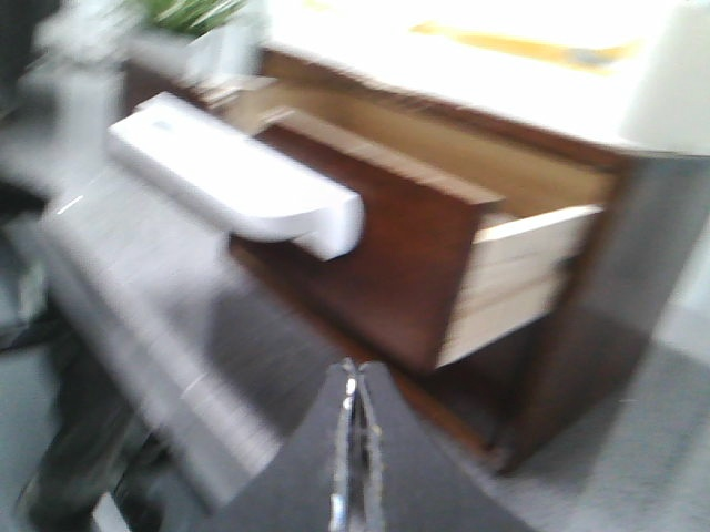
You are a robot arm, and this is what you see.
**Question:** Distance, point <165, 294> to point <514, 355>, in metres?
**Answer:** 0.297

**Question:** depth of point <567, 460>
Answer in metres.
**Answer:** 0.374

**Question:** what is distance of point <662, 444> to the camera
Answer in metres.
**Answer:** 0.414

**Question:** which one is more distant point <514, 355> or point <621, 372>
**Answer:** point <621, 372>

